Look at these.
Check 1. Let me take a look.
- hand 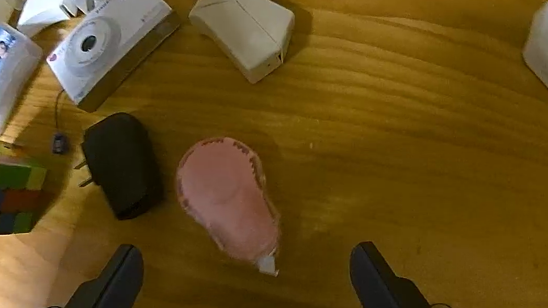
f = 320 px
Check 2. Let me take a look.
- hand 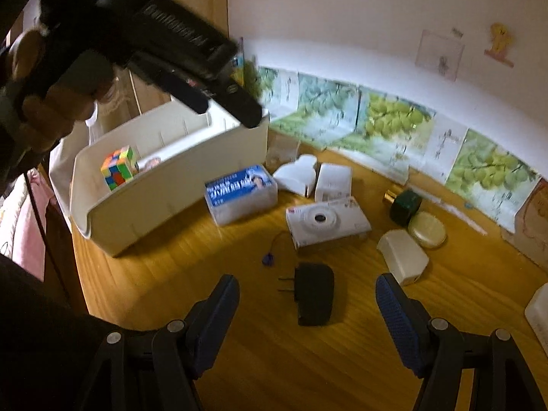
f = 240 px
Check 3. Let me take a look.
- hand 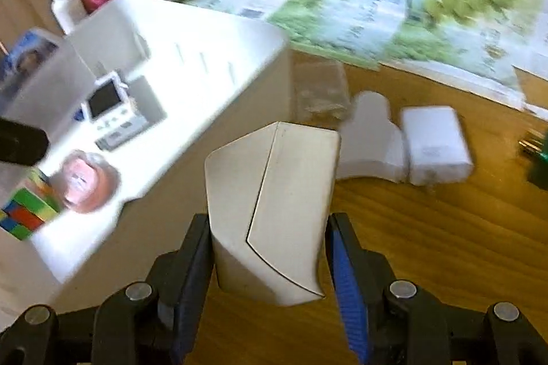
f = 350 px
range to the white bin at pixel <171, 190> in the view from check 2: 25.4 cm
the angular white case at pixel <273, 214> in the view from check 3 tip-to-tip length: 5.7 cm
